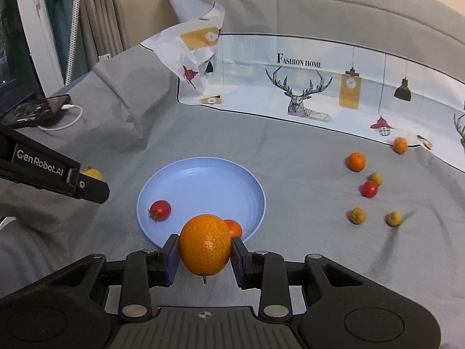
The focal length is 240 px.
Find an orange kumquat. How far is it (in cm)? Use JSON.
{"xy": [206, 249], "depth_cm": 12.5}
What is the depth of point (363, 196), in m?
0.373
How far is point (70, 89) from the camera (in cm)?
39.4
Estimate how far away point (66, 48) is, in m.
0.763
